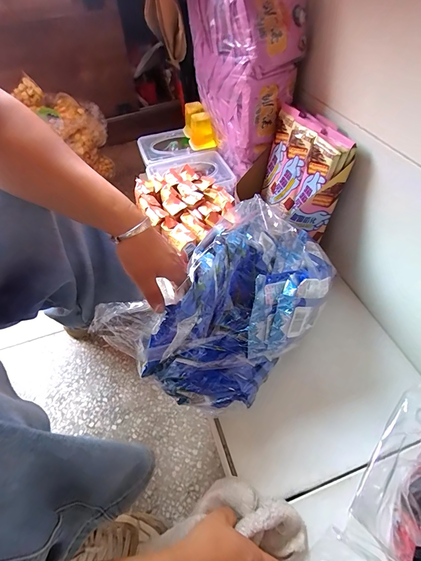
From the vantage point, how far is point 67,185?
0.32 metres

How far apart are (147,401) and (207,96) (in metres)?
0.72

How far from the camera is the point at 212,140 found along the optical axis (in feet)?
2.60

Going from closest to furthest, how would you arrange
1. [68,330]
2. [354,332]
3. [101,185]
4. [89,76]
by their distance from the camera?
[101,185]
[354,332]
[68,330]
[89,76]

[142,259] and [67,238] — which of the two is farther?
[67,238]

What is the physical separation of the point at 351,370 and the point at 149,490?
409 mm

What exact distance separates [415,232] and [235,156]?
398 millimetres

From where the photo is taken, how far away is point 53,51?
1.04m

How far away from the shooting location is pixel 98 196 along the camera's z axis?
0.32m

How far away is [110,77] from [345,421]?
1.47 meters

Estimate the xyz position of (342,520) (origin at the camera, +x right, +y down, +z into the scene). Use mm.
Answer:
(168, 306, 379)

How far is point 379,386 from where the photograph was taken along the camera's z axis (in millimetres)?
483

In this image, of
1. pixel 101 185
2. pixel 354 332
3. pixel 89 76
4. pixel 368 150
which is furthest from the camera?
pixel 89 76

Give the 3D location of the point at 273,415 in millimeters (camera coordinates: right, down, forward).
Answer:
(102, 220, 485)

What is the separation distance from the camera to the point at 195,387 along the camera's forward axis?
0.42 m

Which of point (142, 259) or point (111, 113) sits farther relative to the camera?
point (111, 113)

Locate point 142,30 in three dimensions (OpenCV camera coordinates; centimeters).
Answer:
(-29.9, -109.4, 130.4)

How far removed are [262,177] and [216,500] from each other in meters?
0.62

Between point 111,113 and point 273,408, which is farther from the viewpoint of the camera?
point 111,113

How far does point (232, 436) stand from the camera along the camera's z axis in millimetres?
462

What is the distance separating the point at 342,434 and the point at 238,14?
0.70 meters

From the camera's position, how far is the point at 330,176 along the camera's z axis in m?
0.51

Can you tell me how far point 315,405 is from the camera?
1.612 feet
